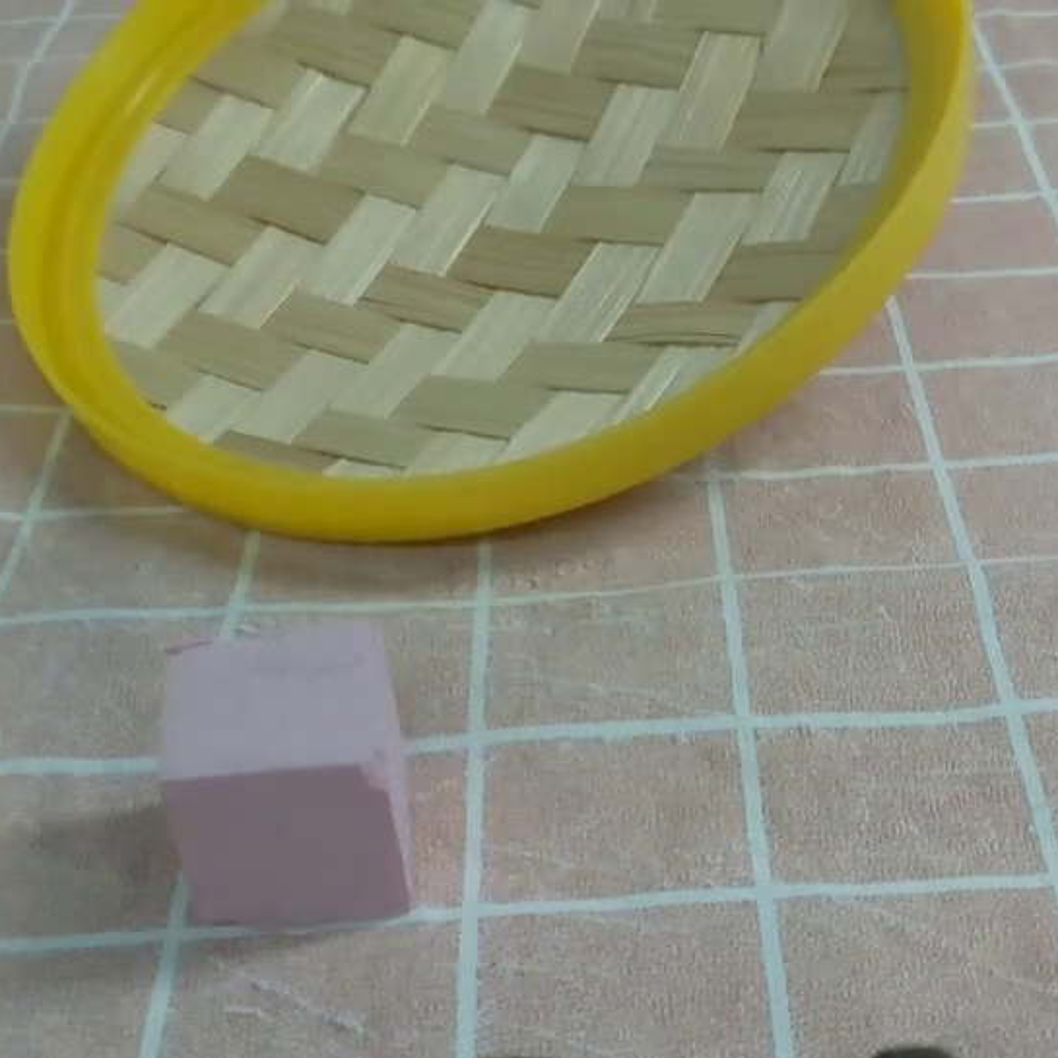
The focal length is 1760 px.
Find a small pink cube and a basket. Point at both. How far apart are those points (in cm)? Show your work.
Small pink cube: at (286, 793), depth ~ 26.7 cm
Basket: at (451, 249), depth ~ 41.4 cm
Offset in the image plane ~ 12.3 cm
Depth offset = 41.4 - 26.7 = 14.7 cm
Total distance = sqrt(offset in the image plane**2 + depth offset**2) = sqrt(12.3**2 + 14.7**2) = 19.2 cm
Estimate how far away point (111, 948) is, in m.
0.285
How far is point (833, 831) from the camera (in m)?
0.296
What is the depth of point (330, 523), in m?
0.354
